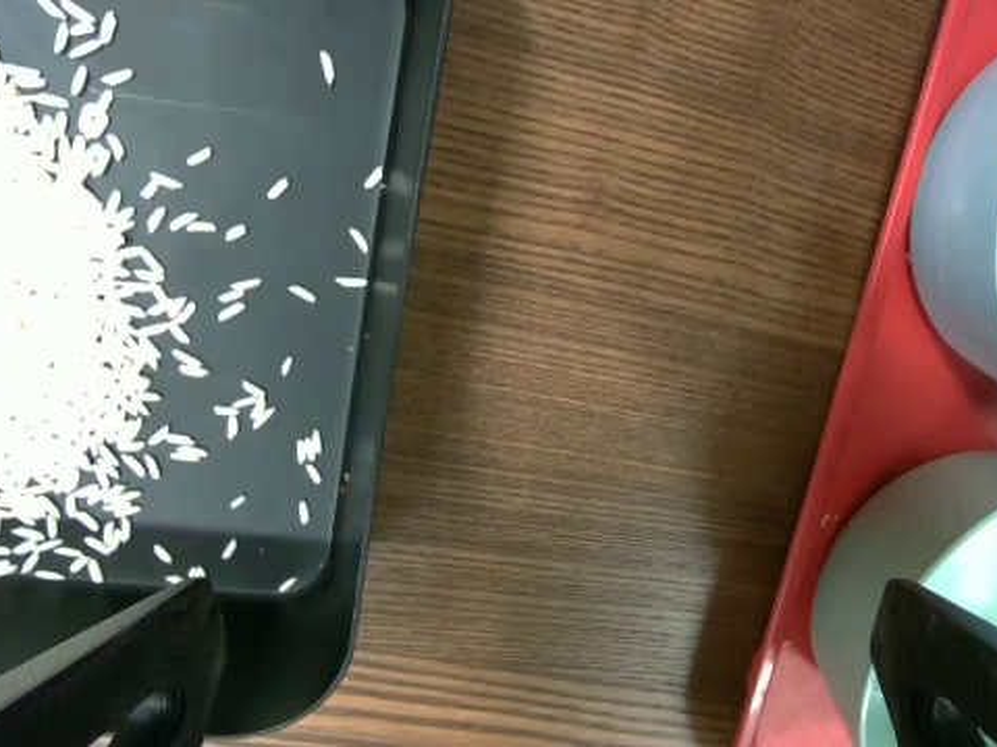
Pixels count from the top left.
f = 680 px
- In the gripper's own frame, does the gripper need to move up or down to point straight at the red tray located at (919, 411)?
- down
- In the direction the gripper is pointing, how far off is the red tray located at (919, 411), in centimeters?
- 11.1 cm
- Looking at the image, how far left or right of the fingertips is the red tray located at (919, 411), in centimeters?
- 11.3 cm right
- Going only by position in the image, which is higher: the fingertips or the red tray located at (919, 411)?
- the red tray located at (919, 411)
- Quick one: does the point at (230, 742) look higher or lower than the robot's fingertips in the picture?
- lower
